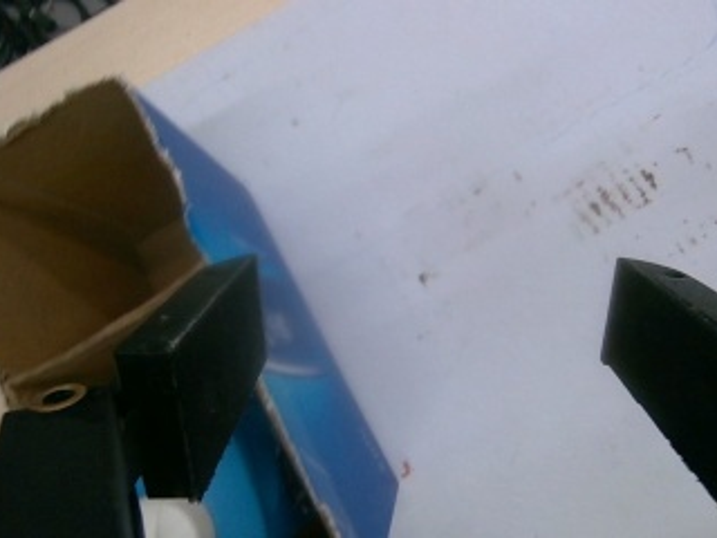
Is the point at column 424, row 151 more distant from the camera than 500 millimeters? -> No
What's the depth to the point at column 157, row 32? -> I'd estimate 426 millimeters.
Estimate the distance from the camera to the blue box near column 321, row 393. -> 282 millimeters from the camera.
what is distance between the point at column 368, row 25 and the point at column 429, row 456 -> Estimated: 328 millimeters.
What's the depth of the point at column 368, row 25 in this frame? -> 381 millimeters or so.
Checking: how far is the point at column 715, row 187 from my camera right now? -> The camera is 333 millimeters from the point at column 715, row 187.
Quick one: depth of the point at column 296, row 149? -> Close to 376 millimeters.
